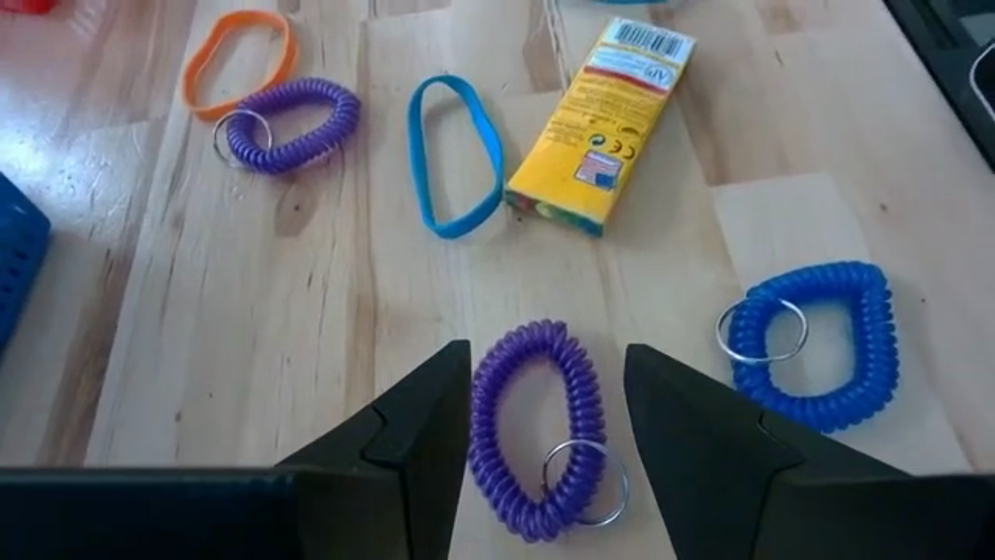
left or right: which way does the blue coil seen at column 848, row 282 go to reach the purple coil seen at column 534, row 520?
left
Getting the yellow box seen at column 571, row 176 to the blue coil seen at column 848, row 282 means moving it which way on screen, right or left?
right
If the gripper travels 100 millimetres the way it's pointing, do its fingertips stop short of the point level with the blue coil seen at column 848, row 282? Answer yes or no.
no
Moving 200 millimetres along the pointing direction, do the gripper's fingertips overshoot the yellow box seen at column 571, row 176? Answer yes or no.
yes
